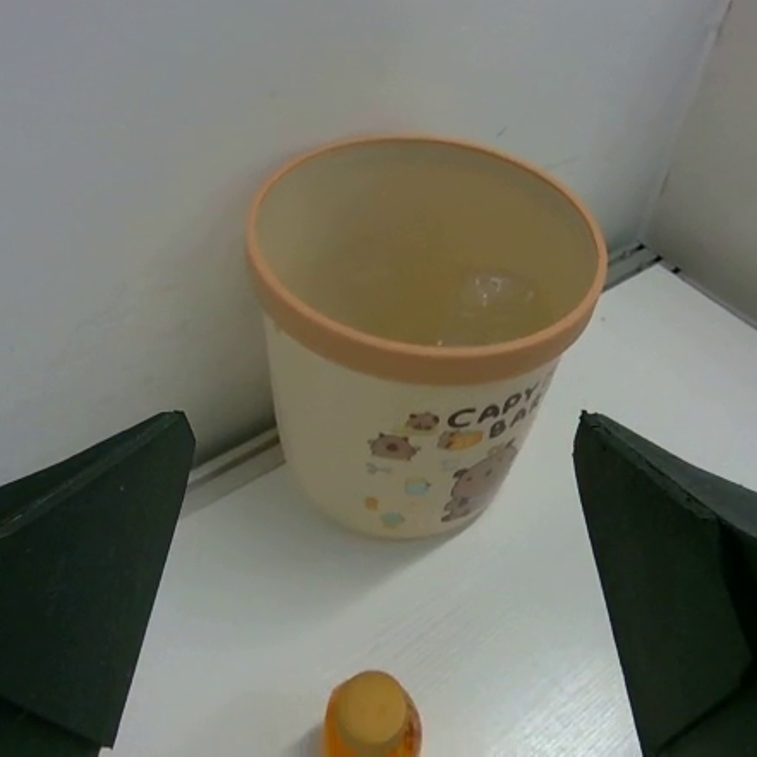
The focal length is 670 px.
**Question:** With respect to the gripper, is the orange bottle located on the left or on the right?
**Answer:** left

